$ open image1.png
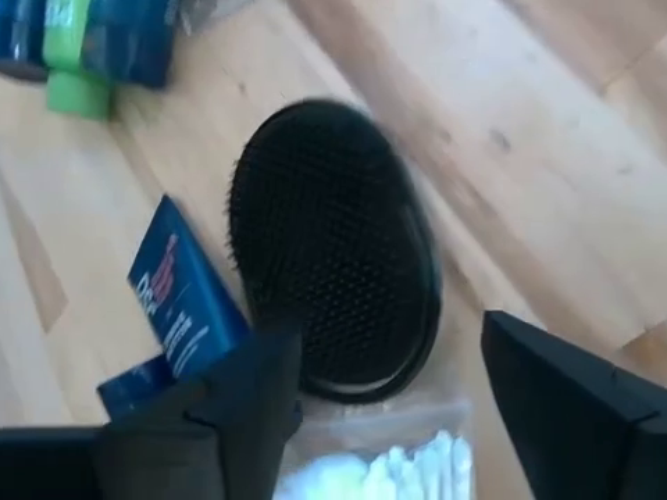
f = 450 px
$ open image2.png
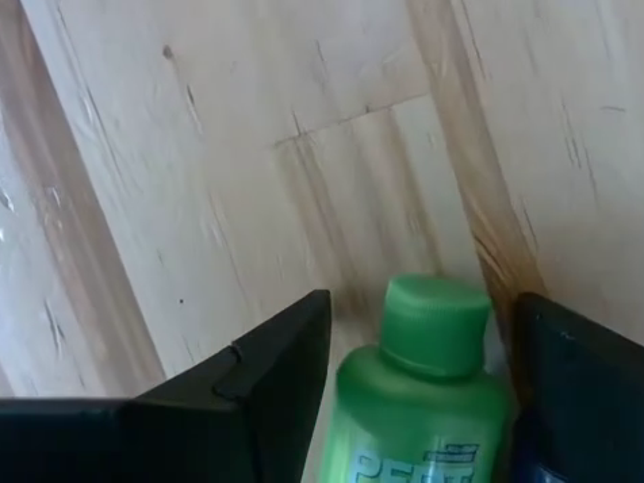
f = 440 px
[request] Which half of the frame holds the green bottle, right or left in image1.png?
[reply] left
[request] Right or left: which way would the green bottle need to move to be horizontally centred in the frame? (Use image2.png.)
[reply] left
